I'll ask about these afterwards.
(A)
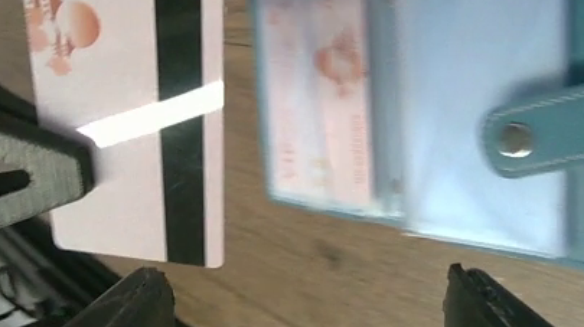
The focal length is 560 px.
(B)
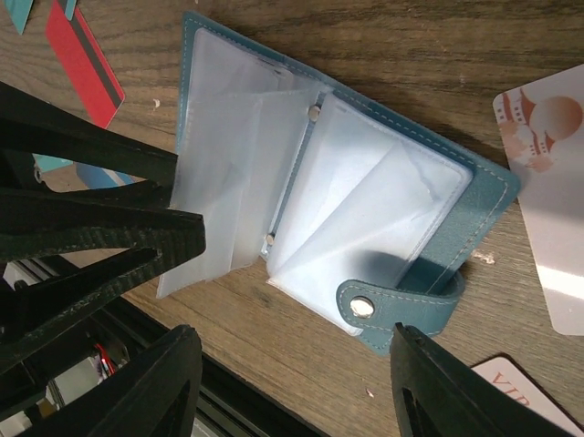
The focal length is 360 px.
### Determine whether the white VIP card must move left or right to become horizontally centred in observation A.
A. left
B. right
B. right

